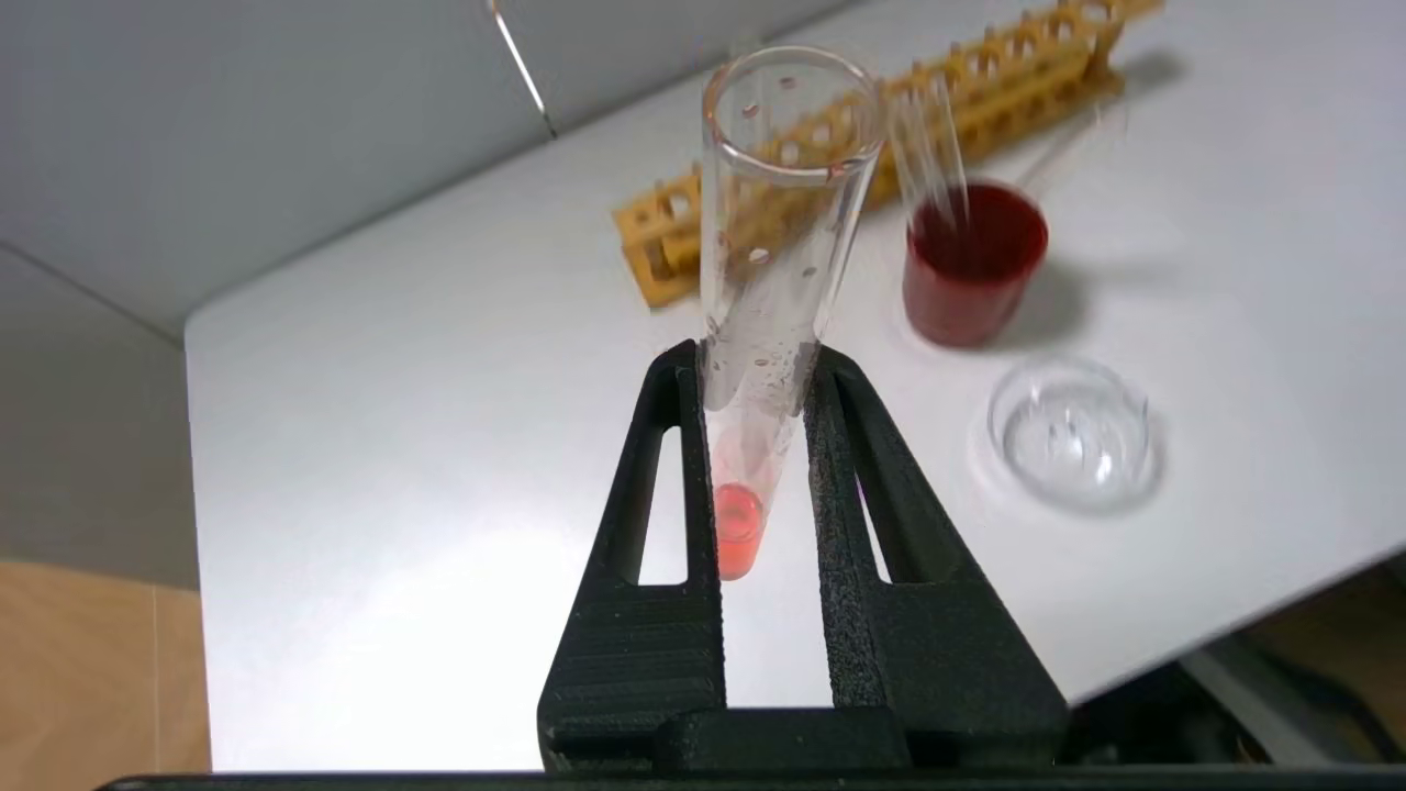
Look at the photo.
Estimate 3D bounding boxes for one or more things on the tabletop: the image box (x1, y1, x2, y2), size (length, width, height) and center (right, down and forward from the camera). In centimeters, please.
1. red plastic cup: [903, 182, 1048, 347], [8.9, 7.6, 9.2], [17.4, -7.9, 47.1] cm

